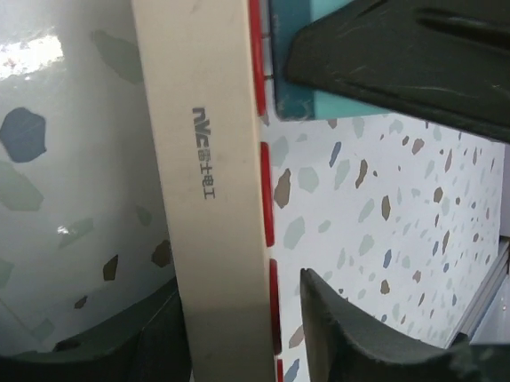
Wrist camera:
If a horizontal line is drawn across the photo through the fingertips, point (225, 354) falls below it.
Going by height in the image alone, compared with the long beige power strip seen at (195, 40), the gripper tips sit lower.
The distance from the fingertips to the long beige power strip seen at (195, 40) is 4 in.
